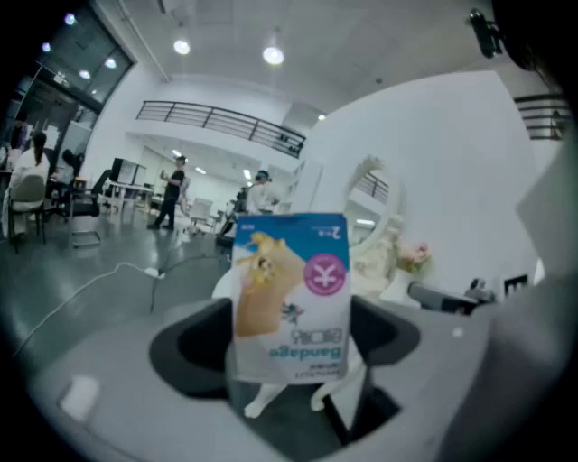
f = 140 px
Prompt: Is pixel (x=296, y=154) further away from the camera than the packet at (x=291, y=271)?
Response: yes

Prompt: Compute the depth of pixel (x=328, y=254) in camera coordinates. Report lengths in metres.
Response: 0.088 metres

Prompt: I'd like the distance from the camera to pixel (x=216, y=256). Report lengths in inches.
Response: 84.3 inches

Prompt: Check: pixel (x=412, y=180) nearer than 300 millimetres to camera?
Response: no

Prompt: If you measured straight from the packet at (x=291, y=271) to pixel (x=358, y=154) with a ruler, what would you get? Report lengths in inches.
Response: 51.1 inches

